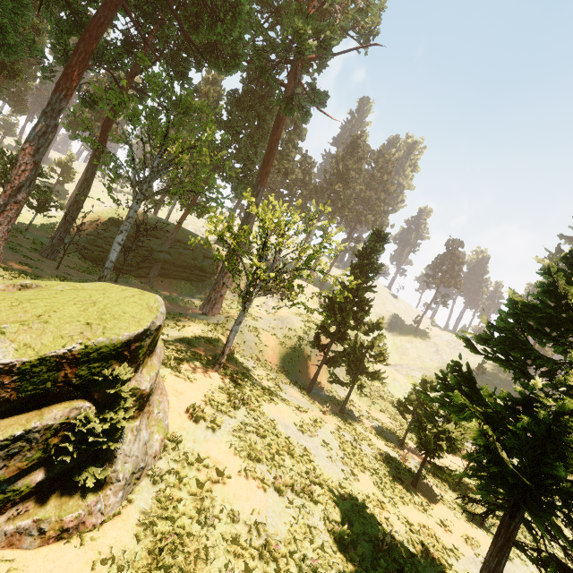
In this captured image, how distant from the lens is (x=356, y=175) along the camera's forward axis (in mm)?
52719

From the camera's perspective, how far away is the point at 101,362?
246 inches

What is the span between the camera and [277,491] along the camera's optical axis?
10086mm

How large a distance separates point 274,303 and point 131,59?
31.8 metres

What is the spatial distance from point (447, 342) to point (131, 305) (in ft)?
242

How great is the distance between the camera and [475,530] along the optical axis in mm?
15641

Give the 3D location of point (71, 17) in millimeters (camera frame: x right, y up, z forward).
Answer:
(-15125, 18899, 20125)

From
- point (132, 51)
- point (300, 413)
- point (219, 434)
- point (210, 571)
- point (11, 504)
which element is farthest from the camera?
point (132, 51)

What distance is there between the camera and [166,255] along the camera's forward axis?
3428cm

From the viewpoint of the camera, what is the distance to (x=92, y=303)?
688cm

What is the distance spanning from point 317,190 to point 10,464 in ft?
195

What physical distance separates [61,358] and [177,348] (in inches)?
436

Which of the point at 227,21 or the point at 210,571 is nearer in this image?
the point at 210,571

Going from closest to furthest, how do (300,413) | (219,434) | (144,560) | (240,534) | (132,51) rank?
(144,560) < (240,534) < (219,434) < (300,413) < (132,51)

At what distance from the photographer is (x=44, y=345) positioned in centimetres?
541

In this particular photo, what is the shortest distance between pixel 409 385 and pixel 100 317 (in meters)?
41.3

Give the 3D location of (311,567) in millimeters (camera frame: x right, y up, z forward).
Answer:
(704, -8029, 8195)

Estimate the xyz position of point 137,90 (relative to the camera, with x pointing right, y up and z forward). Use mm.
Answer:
(-14975, 19652, 28781)

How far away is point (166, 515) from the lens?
760 cm

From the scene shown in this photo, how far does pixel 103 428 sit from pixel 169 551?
360cm

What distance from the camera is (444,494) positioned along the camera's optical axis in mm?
17922

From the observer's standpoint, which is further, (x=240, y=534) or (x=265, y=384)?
(x=265, y=384)

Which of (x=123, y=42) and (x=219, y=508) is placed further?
(x=123, y=42)
